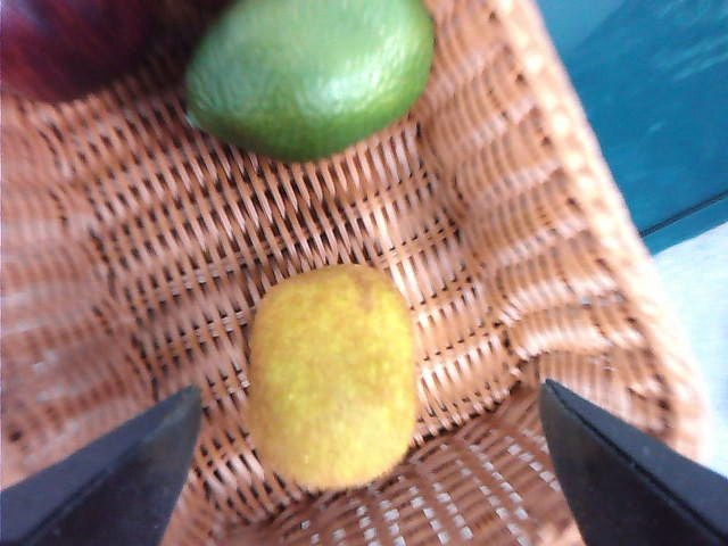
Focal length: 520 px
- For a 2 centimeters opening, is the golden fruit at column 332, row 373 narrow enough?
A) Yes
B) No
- B
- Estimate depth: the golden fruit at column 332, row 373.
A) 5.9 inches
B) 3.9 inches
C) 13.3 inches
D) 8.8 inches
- A
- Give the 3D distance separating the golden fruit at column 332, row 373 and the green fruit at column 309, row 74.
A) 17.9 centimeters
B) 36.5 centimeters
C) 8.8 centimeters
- C
